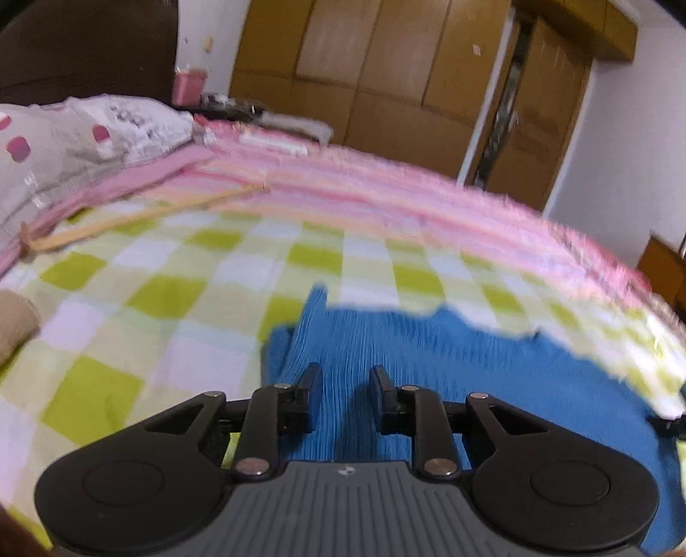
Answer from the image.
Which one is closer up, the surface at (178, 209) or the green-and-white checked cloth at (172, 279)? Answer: The green-and-white checked cloth at (172, 279)
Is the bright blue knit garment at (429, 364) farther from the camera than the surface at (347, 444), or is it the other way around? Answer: The bright blue knit garment at (429, 364)
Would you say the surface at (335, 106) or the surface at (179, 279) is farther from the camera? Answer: The surface at (335, 106)
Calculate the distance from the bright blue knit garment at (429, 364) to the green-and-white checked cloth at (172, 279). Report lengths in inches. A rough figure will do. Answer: 8 inches
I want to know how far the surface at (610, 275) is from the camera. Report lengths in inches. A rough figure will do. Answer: 29 inches
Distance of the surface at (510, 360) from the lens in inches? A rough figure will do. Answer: 9 inches
